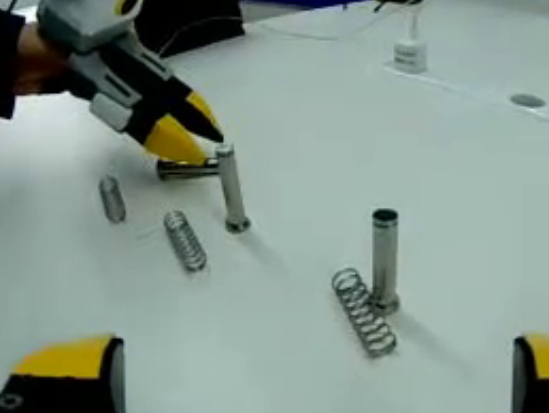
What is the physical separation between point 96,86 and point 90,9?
0.183 feet

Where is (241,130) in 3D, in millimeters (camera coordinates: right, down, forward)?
(-33, -73, 434)

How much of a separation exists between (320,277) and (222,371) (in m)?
0.079

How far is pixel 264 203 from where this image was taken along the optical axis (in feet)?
1.046

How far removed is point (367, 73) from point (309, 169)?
25.8cm

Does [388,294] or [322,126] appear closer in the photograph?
[388,294]

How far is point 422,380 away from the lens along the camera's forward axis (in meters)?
0.181

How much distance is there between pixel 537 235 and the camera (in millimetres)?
246

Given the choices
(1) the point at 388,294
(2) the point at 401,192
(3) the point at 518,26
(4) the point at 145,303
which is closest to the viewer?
(1) the point at 388,294

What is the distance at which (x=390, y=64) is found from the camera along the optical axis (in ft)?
1.880

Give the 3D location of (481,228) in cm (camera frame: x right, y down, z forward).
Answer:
(12.9, 1.7, 26.2)

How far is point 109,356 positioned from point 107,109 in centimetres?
25.7

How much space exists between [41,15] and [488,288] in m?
0.353

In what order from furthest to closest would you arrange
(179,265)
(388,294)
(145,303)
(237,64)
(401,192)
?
(237,64), (401,192), (179,265), (145,303), (388,294)

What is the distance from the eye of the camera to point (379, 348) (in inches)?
7.66

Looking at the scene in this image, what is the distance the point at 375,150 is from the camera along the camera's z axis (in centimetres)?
36.7

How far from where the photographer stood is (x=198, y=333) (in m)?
0.223

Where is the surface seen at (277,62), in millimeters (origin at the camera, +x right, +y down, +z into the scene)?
(3, -206, 625)

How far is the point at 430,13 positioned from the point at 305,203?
79.2 cm

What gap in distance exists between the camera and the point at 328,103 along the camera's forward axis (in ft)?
1.545

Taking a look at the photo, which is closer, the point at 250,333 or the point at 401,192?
the point at 250,333

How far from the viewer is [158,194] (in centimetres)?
34.3

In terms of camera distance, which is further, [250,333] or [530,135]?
[530,135]
